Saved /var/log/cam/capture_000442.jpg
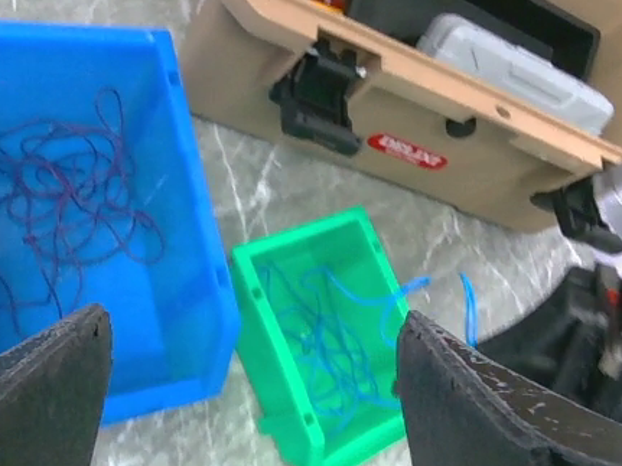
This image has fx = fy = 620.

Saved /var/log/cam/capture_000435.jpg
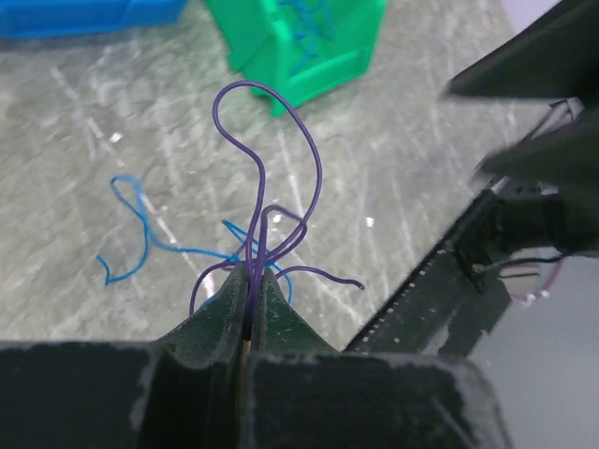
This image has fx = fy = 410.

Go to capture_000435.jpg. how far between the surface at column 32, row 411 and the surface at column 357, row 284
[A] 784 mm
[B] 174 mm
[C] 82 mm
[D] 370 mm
[D] 370 mm
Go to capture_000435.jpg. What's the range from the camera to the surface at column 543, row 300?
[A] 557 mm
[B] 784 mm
[A] 557 mm
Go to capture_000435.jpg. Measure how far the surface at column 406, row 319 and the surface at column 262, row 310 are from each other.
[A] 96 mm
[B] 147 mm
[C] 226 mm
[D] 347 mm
[D] 347 mm
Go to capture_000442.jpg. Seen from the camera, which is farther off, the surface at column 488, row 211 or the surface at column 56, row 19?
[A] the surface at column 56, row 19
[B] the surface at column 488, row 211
[B] the surface at column 488, row 211
